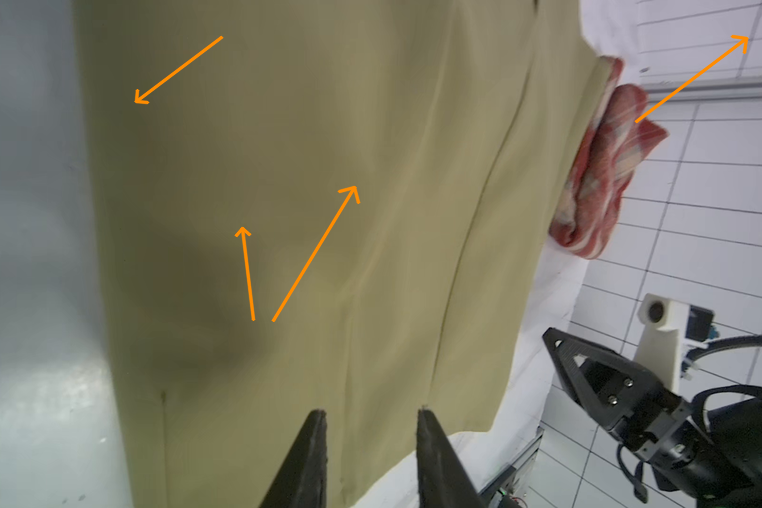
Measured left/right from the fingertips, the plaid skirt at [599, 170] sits 28.8 cm right.
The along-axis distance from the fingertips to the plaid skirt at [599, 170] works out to 32.1 cm.
